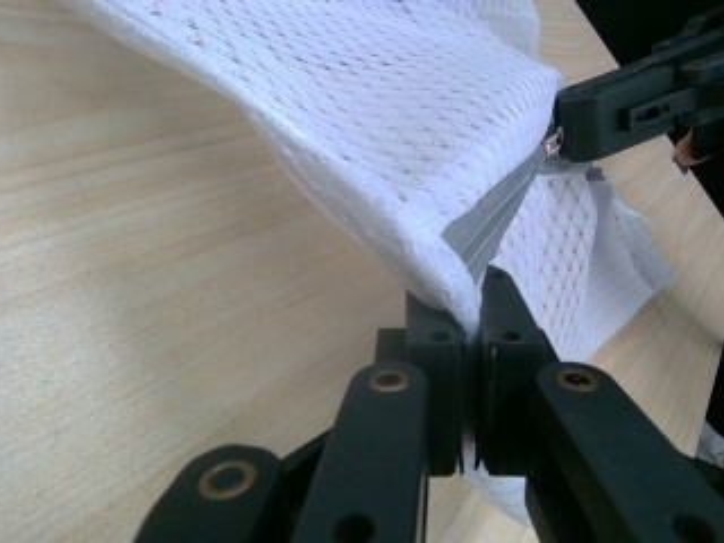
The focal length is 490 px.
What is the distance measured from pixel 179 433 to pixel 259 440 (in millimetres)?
19

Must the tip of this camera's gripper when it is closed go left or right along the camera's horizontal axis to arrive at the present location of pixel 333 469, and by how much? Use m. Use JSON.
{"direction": "left", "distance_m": 0.023}

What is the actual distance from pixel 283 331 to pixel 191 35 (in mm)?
81

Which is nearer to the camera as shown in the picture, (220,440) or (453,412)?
(453,412)

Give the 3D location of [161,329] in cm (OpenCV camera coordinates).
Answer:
(-4.9, 1.4, 12.6)

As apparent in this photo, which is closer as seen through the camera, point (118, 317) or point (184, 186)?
point (118, 317)

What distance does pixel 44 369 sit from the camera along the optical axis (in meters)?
0.110

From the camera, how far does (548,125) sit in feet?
0.582

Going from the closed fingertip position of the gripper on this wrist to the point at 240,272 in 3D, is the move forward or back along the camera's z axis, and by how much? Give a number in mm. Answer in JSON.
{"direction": "forward", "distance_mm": 32}

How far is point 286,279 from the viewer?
152 millimetres

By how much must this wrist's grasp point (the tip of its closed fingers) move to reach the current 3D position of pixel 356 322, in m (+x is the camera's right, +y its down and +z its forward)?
(-0.022, 0.009, 0.046)

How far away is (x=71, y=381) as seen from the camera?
0.111 m

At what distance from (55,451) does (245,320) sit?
0.051 meters

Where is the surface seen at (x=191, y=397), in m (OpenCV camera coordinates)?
(-0.041, 0.030, 0.123)

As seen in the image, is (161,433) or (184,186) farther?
(184,186)

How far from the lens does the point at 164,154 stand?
5.81 inches

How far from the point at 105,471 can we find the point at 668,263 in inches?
14.52

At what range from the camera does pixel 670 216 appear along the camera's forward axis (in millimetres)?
397

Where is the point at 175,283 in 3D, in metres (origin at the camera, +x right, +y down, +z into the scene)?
(-0.048, 0.003, 0.133)

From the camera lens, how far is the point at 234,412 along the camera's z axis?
4.96 inches

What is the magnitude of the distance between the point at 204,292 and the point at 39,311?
0.118 ft

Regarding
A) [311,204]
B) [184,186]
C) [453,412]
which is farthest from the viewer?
[311,204]

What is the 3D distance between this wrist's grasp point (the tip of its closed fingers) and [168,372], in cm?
6.9

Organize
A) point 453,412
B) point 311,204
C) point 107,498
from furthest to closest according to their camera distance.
point 311,204, point 107,498, point 453,412

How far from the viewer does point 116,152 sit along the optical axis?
140 millimetres

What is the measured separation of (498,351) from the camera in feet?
0.247

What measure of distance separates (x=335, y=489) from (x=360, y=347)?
0.102 m
